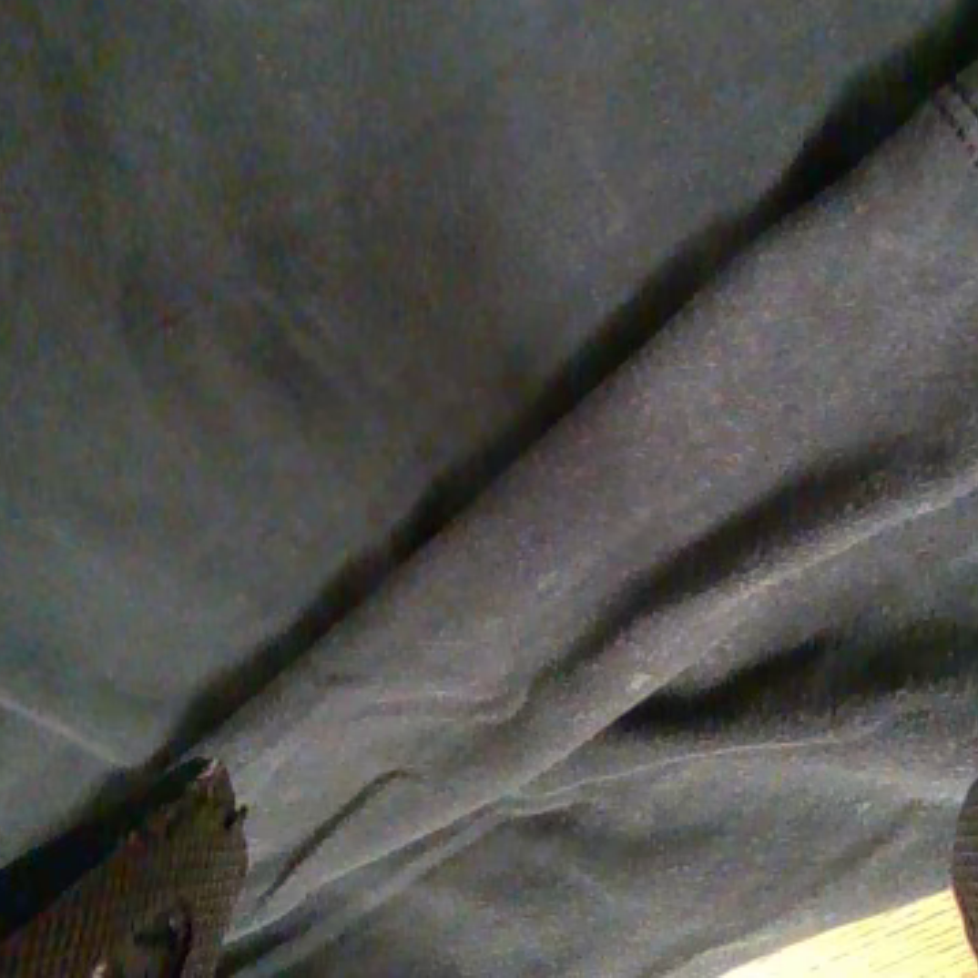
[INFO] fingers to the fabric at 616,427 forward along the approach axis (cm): 8
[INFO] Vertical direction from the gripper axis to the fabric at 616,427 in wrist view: up
